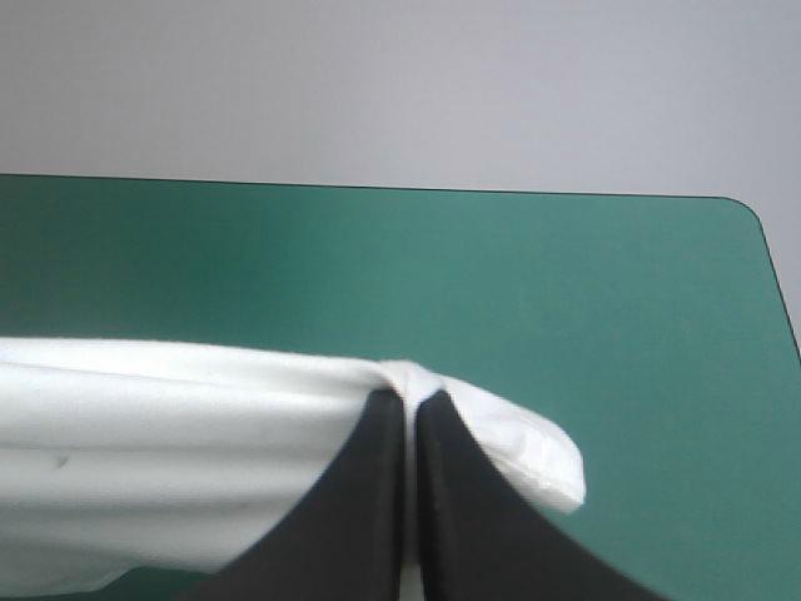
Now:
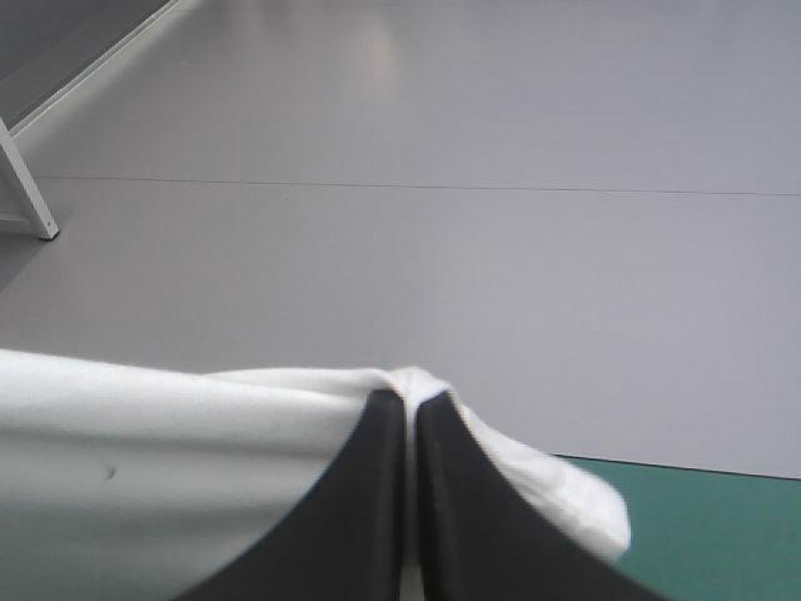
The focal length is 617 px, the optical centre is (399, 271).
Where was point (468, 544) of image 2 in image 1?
on the gripper
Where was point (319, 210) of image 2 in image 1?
out of view
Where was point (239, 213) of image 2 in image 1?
out of view
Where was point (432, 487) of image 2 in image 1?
on the gripper
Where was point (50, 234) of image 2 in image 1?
out of view
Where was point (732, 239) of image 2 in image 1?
out of view
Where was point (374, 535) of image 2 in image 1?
on the gripper
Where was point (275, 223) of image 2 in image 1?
out of view
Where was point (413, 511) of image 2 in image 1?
on the gripper
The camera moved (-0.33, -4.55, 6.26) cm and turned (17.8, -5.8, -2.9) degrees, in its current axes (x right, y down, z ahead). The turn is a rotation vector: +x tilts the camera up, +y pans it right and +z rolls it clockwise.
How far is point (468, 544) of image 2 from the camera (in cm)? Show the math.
Same point in image 1: it moves with the camera, so can't triangulate
Depth ~ 7.0 cm
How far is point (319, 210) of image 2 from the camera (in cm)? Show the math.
Same point in image 1: out of view, so can't triangulate
Depth ~ 69.9 cm
